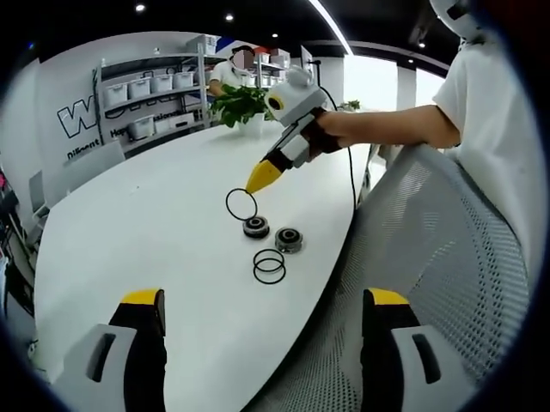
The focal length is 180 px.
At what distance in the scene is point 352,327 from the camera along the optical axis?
145 millimetres

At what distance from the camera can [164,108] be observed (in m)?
2.16

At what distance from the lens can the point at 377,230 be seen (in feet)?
0.77

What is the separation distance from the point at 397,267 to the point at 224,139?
944 millimetres

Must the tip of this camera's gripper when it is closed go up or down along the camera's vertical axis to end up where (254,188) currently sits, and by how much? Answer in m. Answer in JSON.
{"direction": "up", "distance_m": 0.086}

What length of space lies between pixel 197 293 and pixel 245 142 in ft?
2.40

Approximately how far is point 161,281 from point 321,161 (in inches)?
21.84

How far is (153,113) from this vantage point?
6.674 feet

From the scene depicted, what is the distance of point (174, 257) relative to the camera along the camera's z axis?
0.26 m

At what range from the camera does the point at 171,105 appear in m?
2.23

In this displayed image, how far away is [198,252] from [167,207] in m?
0.18

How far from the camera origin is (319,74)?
170.8 cm

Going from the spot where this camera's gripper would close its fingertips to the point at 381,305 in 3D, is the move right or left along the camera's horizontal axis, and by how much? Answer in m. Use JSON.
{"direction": "right", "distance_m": 0.057}

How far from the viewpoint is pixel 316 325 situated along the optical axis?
0.18 m

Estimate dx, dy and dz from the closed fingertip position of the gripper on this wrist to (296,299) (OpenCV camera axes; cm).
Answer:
(2.6, 5.1, 8.7)

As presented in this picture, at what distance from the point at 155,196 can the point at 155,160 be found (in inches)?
15.72

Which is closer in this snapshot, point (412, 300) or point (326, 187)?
point (412, 300)

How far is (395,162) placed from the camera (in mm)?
281

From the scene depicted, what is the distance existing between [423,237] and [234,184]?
0.41 meters

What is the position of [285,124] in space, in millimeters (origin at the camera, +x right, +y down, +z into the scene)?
(22, -137, 270)

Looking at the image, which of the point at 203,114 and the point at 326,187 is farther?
the point at 203,114

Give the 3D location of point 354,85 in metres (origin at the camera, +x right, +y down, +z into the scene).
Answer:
(2.445, -3.701, 4.060)

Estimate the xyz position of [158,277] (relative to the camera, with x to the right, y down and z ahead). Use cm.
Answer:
(-16.9, 10.1, 22.0)

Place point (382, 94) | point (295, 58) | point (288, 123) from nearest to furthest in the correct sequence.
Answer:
point (288, 123)
point (382, 94)
point (295, 58)

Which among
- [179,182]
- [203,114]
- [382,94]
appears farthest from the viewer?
[382,94]

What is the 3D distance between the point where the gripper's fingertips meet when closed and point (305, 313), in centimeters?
10.1

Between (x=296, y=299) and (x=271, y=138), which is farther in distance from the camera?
(x=271, y=138)
